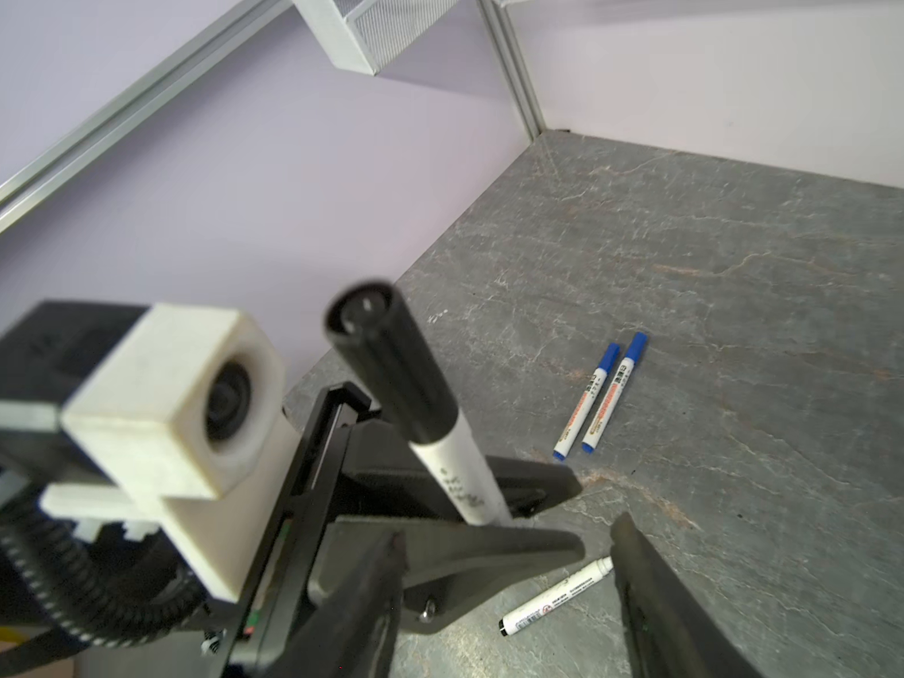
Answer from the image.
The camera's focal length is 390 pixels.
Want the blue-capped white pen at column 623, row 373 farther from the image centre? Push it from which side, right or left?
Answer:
left
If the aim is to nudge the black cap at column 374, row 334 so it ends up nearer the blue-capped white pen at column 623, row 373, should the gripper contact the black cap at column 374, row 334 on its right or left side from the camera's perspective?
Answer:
left
